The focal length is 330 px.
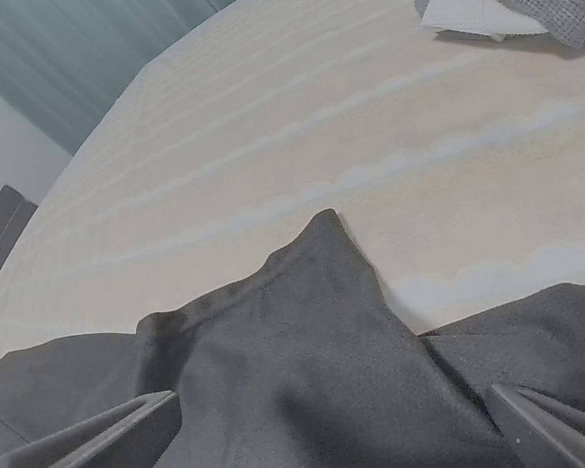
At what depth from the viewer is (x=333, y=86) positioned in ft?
0.86

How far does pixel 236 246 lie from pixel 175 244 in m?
0.08

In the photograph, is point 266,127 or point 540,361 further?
point 266,127

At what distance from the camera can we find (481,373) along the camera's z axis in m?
0.09

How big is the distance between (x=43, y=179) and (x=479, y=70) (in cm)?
258.4

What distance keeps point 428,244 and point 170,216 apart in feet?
0.78

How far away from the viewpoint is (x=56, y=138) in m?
2.06

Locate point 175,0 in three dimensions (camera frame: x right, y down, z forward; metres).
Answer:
(-0.523, -0.995, 1.228)

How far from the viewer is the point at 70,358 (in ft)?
0.83

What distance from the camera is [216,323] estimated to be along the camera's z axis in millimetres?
181

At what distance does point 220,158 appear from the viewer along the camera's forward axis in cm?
30.7

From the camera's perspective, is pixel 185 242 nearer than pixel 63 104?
Yes

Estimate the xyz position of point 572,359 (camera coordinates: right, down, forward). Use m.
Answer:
(0.081, 0.037, 0.074)

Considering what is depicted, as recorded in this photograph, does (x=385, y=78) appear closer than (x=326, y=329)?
No

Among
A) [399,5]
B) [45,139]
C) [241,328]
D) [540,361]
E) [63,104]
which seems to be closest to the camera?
[540,361]

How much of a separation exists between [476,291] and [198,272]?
6.88 inches

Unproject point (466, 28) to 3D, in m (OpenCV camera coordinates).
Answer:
(0.112, -0.135, 0.179)

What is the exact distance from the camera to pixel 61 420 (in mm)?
213

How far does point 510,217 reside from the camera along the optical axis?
0.12 m

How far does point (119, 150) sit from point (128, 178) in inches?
7.18

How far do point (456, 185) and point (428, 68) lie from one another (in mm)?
111

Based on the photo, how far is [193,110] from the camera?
1.489 feet

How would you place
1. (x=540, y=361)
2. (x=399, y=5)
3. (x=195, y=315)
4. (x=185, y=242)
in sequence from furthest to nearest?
(x=399, y=5) > (x=185, y=242) > (x=195, y=315) > (x=540, y=361)
